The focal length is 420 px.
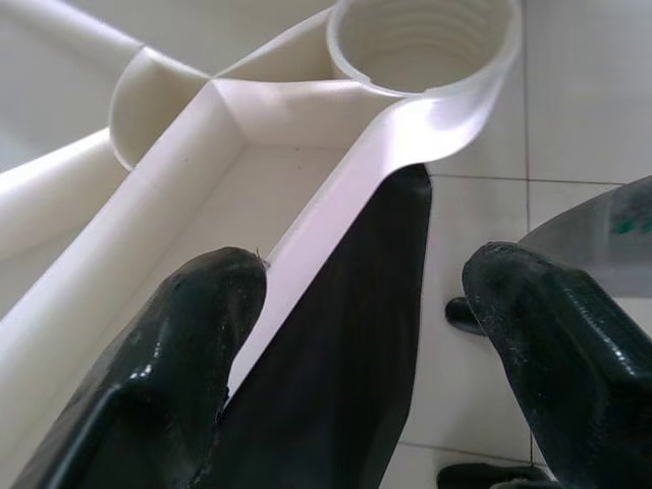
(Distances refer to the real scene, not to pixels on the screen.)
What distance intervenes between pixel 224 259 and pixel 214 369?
0.078 ft

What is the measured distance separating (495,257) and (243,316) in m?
0.056

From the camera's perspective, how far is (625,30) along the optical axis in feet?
2.889

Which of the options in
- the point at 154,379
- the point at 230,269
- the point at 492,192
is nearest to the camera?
the point at 154,379

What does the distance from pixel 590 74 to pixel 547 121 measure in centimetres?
14.2

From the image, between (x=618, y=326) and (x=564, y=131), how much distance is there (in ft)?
3.083

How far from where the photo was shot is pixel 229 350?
8.0cm

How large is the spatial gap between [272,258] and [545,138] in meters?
0.898

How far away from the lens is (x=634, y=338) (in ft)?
0.197

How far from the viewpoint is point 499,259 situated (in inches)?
3.45

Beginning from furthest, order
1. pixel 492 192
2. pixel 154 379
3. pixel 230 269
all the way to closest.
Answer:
pixel 492 192, pixel 230 269, pixel 154 379

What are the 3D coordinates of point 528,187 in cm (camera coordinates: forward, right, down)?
(83.0, 39.8, -11.3)

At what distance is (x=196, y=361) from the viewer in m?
0.065

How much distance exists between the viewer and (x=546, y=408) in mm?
70

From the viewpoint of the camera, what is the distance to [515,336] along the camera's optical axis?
3.18 inches

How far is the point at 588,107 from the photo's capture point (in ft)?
2.817

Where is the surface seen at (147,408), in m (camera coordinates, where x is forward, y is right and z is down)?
(0.057, -0.025, 0.023)

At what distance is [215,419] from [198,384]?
1.4cm

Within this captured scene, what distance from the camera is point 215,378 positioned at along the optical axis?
0.072 m

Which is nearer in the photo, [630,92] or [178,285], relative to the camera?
[178,285]

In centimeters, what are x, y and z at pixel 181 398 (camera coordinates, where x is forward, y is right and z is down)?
(6.1, -2.2, 2.3)

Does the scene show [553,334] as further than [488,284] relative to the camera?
No
